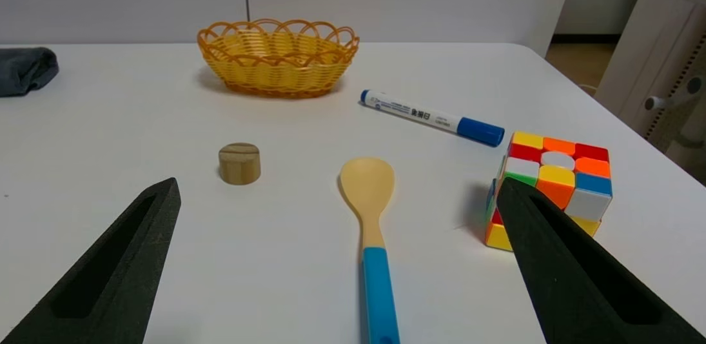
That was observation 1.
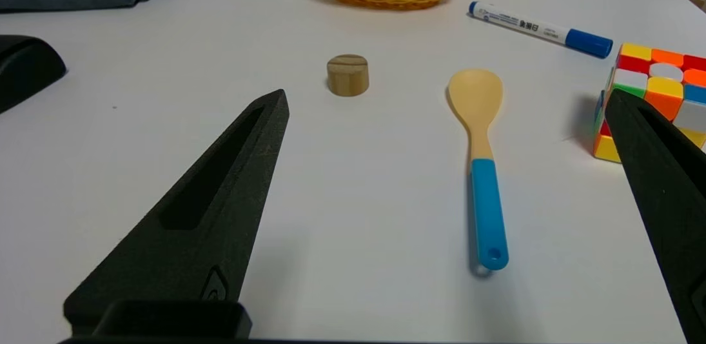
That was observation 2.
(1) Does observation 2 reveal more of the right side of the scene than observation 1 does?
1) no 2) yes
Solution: 1)
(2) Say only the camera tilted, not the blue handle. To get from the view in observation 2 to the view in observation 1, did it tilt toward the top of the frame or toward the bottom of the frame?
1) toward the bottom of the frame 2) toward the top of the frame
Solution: 2)
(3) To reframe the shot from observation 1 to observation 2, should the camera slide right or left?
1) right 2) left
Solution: 2)
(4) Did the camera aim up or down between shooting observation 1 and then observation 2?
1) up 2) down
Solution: 2)
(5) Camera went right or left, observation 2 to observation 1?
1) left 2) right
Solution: 2)
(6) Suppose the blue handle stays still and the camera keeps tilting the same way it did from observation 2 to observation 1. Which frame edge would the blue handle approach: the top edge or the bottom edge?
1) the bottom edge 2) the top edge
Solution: 1)
